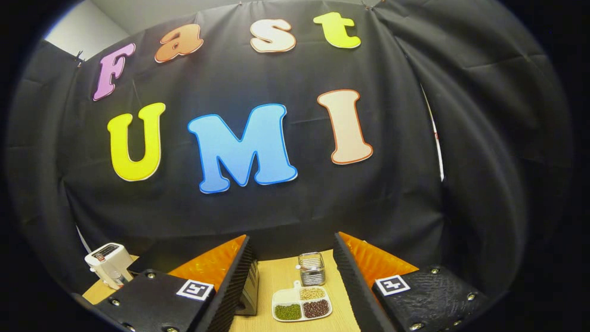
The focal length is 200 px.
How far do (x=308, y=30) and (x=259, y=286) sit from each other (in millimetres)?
1138

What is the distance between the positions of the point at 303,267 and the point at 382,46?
107.9cm

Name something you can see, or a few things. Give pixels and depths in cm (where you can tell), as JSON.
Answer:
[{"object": "oven", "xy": [250, 291], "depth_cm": 38.3}, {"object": "small jar", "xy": [312, 269], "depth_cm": 49.9}, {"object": "dish", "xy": [302, 304]}]

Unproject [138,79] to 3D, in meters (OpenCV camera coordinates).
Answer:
(-0.657, -0.407, 0.520)

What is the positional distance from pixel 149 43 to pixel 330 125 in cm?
94.8

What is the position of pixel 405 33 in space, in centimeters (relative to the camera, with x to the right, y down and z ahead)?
(55.3, -72.0, 59.3)

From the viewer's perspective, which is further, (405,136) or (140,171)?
(405,136)

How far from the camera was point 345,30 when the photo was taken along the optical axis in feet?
2.177

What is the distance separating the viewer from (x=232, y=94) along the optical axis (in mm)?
606

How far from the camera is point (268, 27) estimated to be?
24.19 inches

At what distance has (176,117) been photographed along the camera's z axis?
22.68 inches

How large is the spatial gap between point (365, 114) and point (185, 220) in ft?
2.710

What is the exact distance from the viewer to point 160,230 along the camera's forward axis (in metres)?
0.586

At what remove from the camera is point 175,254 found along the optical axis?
1.965 ft

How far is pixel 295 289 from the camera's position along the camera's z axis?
0.458 m

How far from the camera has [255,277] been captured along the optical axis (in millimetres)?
487
